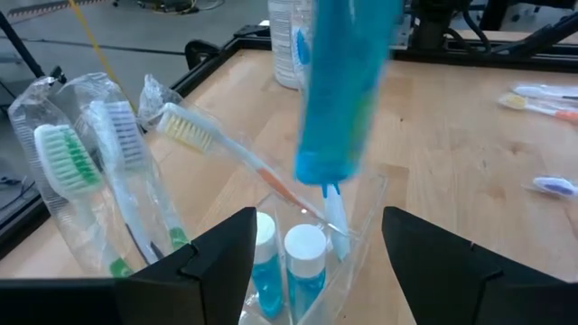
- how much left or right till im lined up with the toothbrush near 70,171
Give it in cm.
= left: 9.8
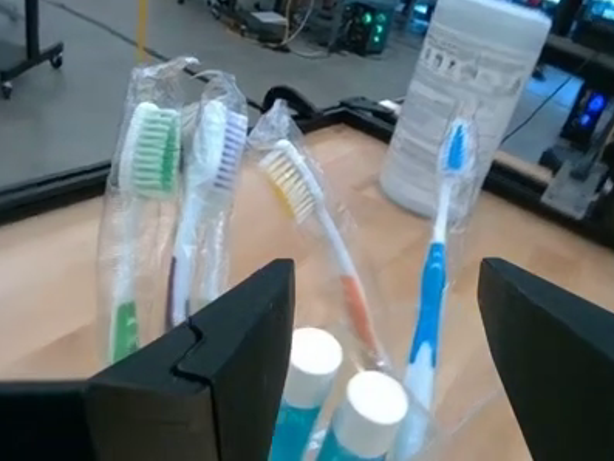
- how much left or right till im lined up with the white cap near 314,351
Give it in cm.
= left: 1.9
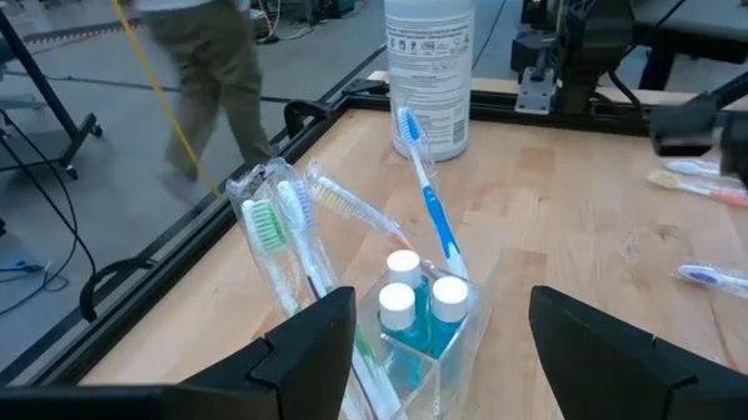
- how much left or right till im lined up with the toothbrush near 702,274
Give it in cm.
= right: 26.1
